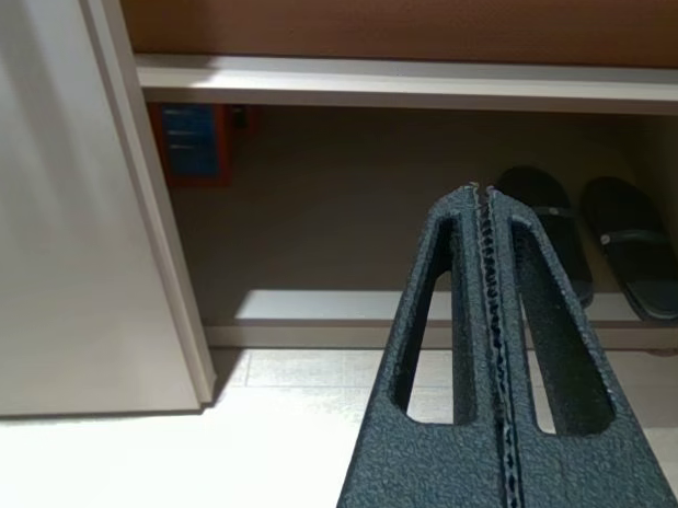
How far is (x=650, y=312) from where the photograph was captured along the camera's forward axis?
905 millimetres

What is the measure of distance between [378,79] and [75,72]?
0.906 feet

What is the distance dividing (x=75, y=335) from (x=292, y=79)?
378 millimetres

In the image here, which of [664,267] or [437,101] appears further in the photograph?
[664,267]

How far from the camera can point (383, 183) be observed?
1.122m

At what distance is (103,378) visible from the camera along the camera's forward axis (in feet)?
2.870

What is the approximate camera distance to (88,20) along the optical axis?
55.8cm

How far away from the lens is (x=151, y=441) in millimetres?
909

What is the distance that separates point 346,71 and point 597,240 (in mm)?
499

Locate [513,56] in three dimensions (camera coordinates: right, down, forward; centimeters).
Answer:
(17.9, -20.2, 70.8)

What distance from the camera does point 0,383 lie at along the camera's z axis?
88.1 centimetres

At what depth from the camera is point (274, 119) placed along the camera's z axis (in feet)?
4.023

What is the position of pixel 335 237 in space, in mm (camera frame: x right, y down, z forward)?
(-2, -26, 1055)

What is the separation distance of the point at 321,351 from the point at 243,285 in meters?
0.142

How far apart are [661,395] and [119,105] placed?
0.747 meters

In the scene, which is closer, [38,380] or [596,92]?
[596,92]

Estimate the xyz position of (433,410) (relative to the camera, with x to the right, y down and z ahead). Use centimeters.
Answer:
(12.4, 20.1, 90.9)

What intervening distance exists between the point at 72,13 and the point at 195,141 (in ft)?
1.698

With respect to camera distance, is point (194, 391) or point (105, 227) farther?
point (194, 391)

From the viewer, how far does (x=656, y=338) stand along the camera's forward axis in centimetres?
93.6

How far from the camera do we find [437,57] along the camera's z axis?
0.716 metres
